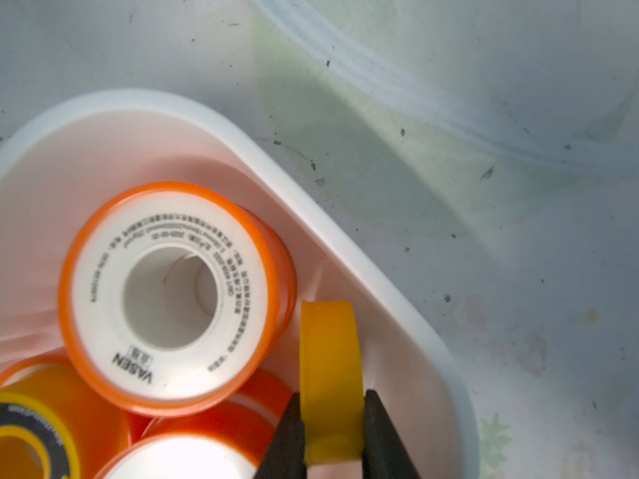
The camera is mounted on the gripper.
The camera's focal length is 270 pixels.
- Which is nearest the camera out of point (257, 99) and point (270, 424)?
A: point (270, 424) B: point (257, 99)
- A
- Which is nearest the camera out of point (205, 392) and point (81, 50)?
A: point (205, 392) B: point (81, 50)
- A
- Which is nearest the camera out of point (45, 384) and point (493, 24)?
A: point (45, 384) B: point (493, 24)
- A
- point (485, 115) further than 28cm from cam
A: Yes B: No
- B
- What's the straight distance from point (493, 24) over to point (257, 99)?
A: 12.8cm B: 22.2cm
- A
